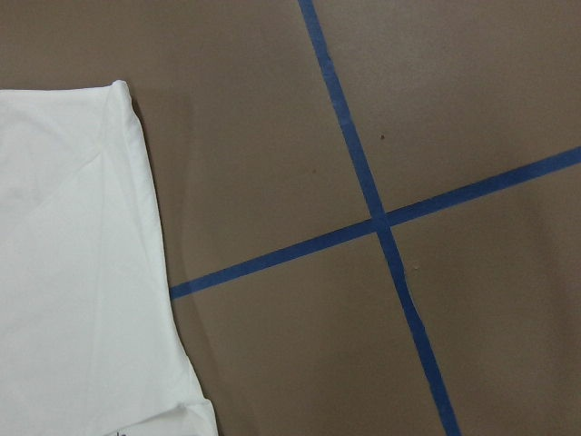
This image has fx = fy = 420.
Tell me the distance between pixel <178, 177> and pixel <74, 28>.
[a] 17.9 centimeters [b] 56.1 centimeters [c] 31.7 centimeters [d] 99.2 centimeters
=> [a]
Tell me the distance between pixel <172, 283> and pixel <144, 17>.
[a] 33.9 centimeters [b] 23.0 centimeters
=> [b]
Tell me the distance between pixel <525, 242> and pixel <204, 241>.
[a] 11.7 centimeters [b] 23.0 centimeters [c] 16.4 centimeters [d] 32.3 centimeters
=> [b]
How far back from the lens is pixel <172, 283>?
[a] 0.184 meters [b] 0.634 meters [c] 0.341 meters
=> [c]
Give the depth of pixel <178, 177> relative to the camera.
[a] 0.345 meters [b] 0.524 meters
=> [a]
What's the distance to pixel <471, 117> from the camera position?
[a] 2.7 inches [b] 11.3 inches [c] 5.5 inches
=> [b]
